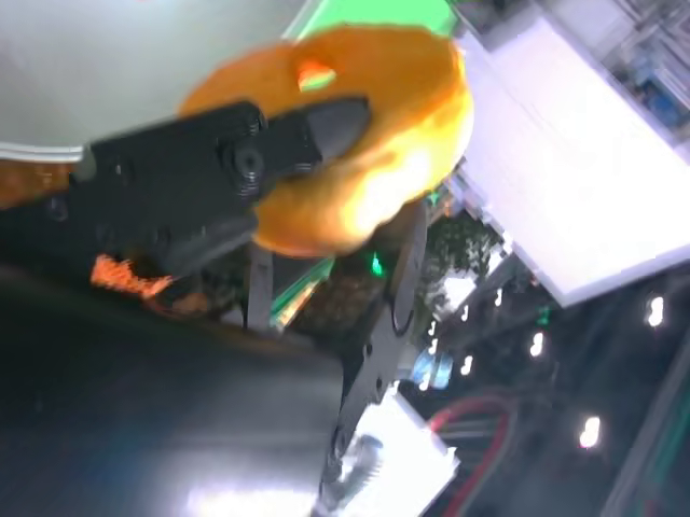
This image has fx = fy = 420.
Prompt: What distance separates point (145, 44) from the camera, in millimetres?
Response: approx. 256 millimetres

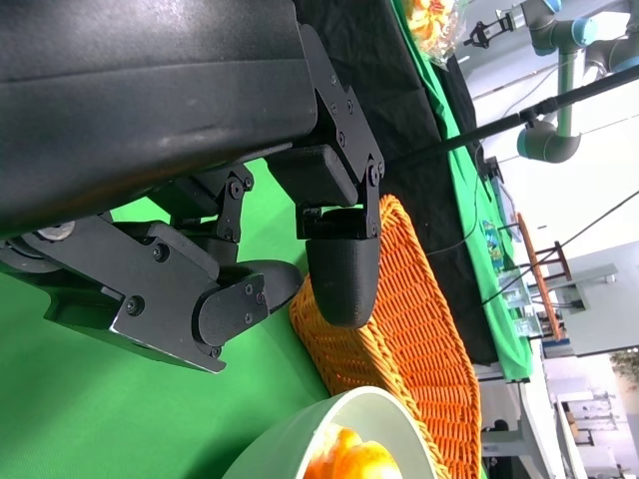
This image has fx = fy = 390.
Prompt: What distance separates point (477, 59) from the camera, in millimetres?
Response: approx. 1554 millimetres

